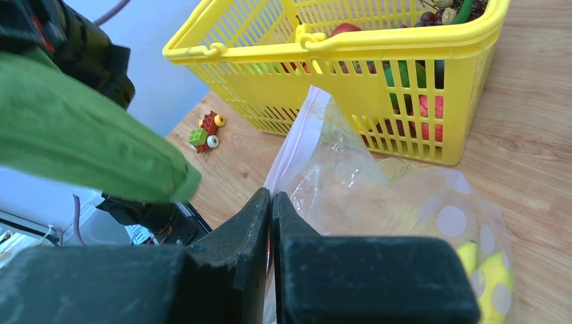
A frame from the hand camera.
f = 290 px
**At what distance from the camera does pixel (517, 211) appear? [mm] Return JSON.**
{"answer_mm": 332}

**In terms of distance to the camera, which is greater: pixel (302, 156) or pixel (477, 112)? Return JSON.**
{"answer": "pixel (477, 112)"}

**Compute the norm of the vector from pixel (302, 156) to pixel (97, 37). [mm] Return JSON.**
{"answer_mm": 222}

**Looking at this photo, what's the depth of pixel (488, 143)? [mm] Return JSON.**
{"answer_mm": 390}

**distance pixel (260, 172) and pixel (517, 211)
[mm] Return JSON.**
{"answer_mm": 388}

**is the camera less than 200 millimeters away from pixel (97, 37)
Return JSON.**
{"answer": false}

**Estimate how far from the lens pixel (120, 310) is. [mm] Return JSON.**
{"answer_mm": 29}

**If I'm looking through this camera, how far away is pixel (260, 172)? [mm] Return JSON.**
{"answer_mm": 554}

